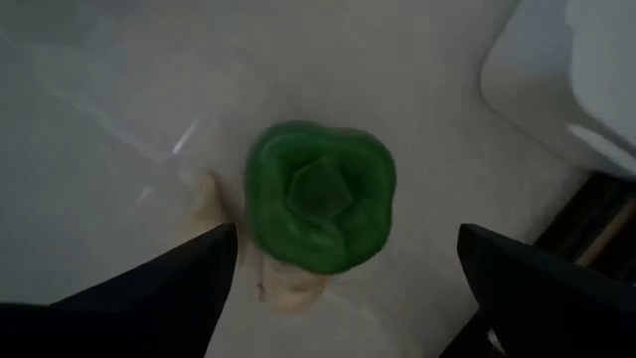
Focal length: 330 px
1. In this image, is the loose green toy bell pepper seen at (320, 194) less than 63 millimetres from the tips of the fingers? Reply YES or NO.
YES
